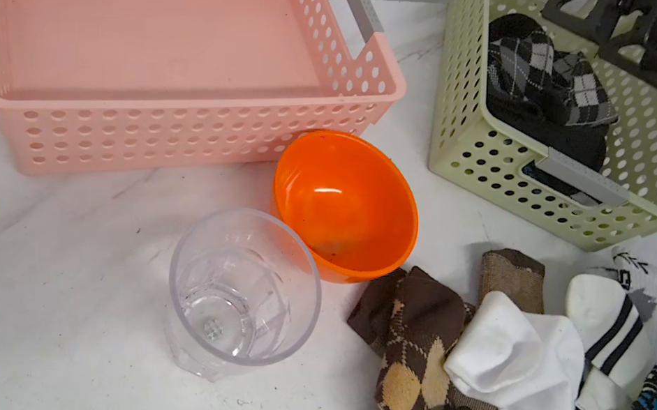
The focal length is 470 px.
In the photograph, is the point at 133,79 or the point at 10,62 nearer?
the point at 10,62

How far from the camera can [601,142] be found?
50.6 centimetres

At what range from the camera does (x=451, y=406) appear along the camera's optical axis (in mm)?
342

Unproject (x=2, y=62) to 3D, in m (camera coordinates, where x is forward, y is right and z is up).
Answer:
(0.289, -0.221, 0.092)

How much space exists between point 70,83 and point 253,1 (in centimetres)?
20.8

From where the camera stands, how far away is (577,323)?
1.393 feet

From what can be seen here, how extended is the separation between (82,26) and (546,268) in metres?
0.46

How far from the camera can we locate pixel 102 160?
30.9 cm

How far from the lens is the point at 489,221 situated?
48.1cm

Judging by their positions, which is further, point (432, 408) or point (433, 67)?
point (433, 67)

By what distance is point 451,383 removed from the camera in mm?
345

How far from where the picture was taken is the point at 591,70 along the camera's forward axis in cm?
56.5

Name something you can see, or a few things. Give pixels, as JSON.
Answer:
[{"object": "clear cup", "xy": [239, 291]}]

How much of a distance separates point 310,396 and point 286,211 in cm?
12.4

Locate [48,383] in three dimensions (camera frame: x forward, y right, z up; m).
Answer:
(0.245, -0.164, -0.099)

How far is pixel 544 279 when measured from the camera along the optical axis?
18.02 inches

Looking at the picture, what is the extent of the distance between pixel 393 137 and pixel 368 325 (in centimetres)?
18.8

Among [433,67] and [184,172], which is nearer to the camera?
[184,172]
